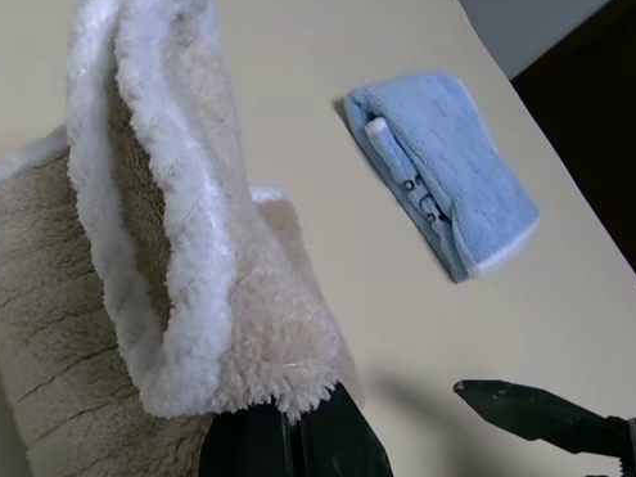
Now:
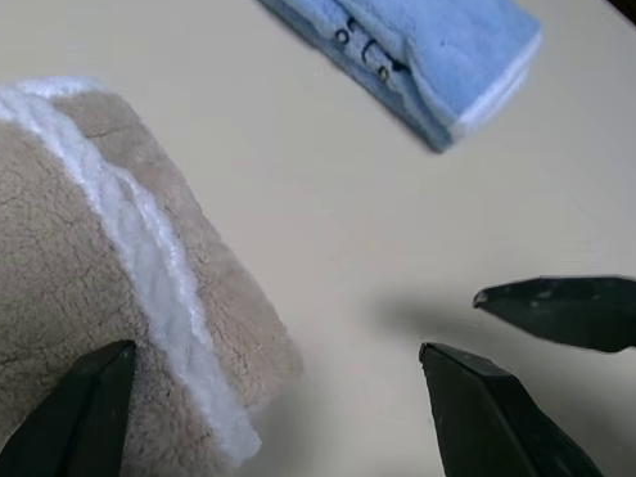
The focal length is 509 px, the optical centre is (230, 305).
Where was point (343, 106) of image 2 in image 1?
[398, 232]
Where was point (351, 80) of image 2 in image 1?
[406, 214]
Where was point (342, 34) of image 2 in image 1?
[409, 183]
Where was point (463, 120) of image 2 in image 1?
[479, 266]
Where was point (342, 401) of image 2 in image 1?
hidden
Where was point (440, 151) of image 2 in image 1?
[456, 281]
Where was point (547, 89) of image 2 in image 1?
[535, 254]
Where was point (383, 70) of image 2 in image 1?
[432, 215]
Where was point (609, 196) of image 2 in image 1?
[563, 345]
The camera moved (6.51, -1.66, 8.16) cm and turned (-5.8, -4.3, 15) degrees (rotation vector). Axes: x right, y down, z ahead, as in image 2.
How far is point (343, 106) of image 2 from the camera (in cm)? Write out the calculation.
Same point in image 1: (398, 232)
Lens distortion: small
With the camera's turn undone = (398, 232) rotated by (5.8, 4.3, -15) degrees = (413, 128)
Parallax in x = 413 - 343 = 70 px
Pixels from centre = 413 - 230 = 183 px
Depth = (focal length * move right - pixels from centre * move ahead) / parallax = (509 * 6.51 - 183 * 8.16) / 70 = (3313.59 - 1493.28) / 70 = 1820.31 / 70 = 26.0 cm
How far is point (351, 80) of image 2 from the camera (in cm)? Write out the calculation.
Same point in image 1: (406, 214)
Lens distortion: small
With the camera's turn undone = (406, 214) rotated by (5.8, 4.3, -15) degrees = (417, 106)
Parallax in x = 417 - 351 = 66 px
Pixels from centre = 417 - 230 = 187 px
Depth = (focal length * move right - pixels from centre * move ahead) / parallax = (509 * 6.51 - 187 * 8.16) / 66 = (3313.59 - 1525.92) / 66 = 1787.67 / 66 = 27.1 cm
